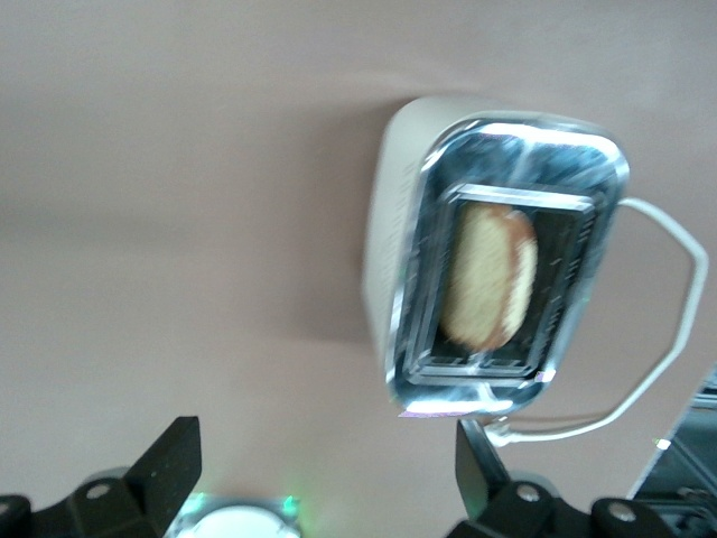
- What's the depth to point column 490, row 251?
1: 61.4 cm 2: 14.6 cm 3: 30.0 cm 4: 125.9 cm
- 3
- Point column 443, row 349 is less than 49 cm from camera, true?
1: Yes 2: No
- 1
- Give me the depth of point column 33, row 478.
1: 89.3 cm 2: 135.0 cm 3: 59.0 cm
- 3
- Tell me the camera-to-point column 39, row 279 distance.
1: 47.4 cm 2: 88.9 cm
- 1
